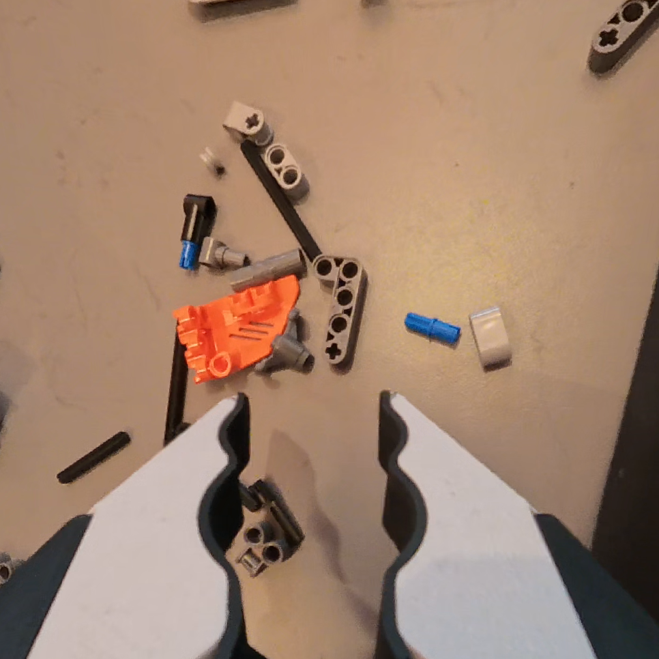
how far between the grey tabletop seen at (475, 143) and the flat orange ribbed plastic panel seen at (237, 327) 88 mm
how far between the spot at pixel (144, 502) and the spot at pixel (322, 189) 122 mm
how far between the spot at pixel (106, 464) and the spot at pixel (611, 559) 159 mm
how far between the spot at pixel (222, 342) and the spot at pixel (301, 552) 72 mm
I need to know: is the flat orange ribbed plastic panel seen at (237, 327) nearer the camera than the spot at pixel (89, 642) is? nope
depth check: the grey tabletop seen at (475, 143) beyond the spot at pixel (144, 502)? yep
